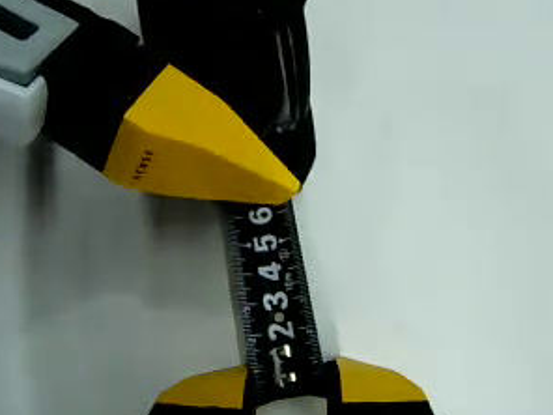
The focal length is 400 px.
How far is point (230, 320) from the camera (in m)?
0.133
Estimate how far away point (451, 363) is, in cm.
12.2
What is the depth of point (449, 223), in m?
0.142
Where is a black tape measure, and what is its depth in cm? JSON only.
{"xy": [273, 307], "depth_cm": 11.2}
